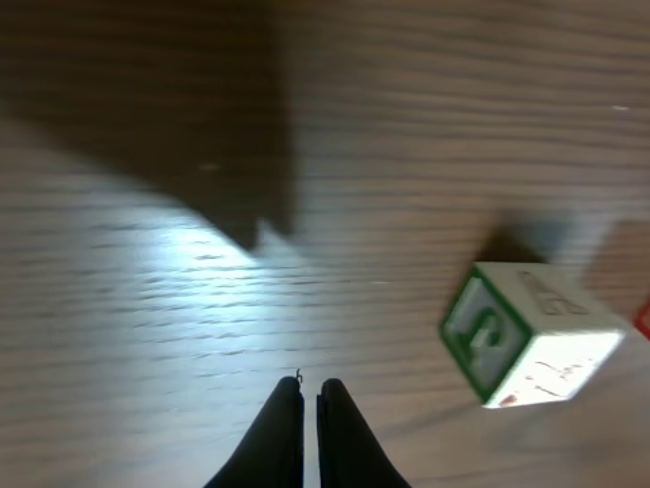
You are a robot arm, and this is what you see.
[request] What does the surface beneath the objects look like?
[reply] It is brown with a streaky, wood-like grain.
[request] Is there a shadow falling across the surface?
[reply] Yes, a dark shadow falls across part of the surface.
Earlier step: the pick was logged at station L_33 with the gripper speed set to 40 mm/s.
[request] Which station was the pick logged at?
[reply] The pick was logged at station L_33.
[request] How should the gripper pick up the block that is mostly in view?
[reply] Grip it gently across two opposite faces.
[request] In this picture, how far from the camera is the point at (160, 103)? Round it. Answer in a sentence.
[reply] The photo places the point at (160, 103) at a depth of 8 centimetres.
